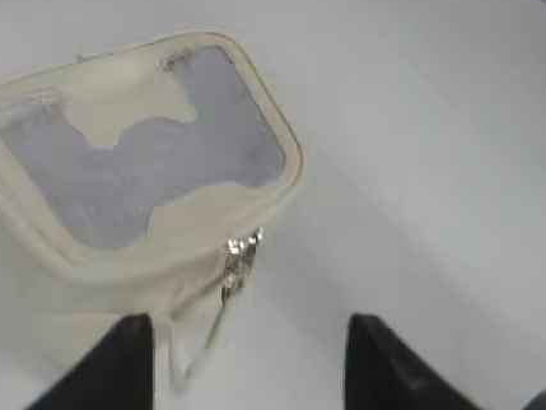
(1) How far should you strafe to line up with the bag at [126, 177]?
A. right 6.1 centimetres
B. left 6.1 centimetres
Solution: B
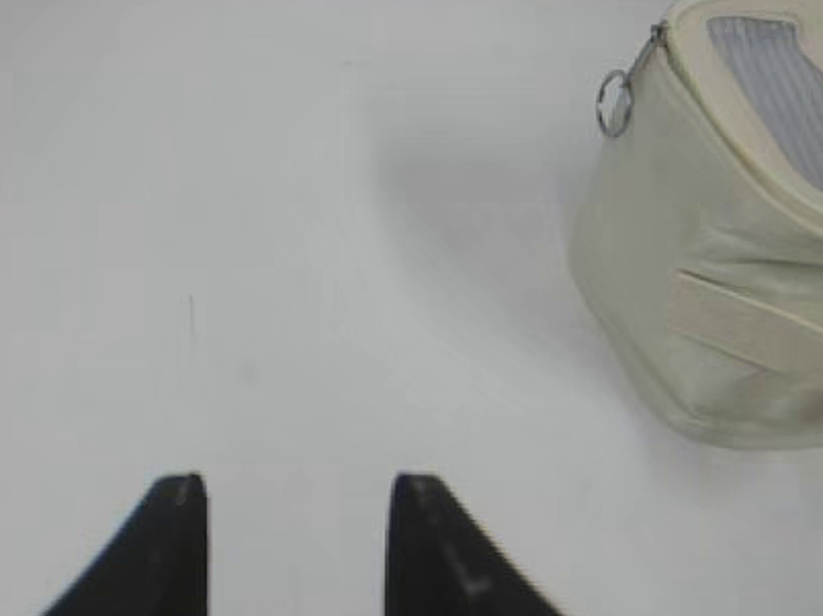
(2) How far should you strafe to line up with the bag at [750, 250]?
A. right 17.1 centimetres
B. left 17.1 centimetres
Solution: A
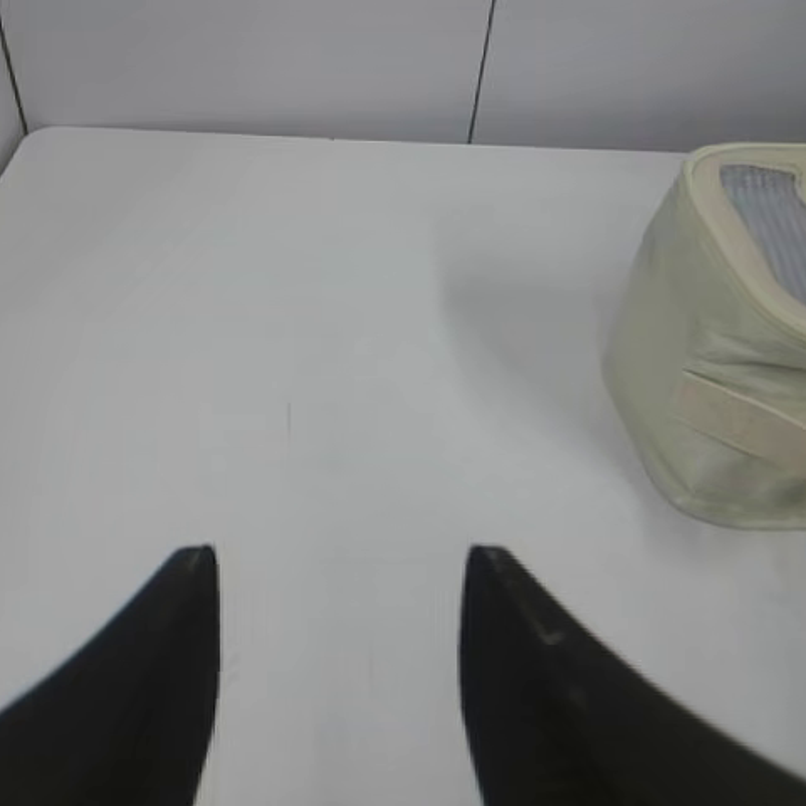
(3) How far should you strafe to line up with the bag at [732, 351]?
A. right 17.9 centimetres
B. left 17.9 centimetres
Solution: A
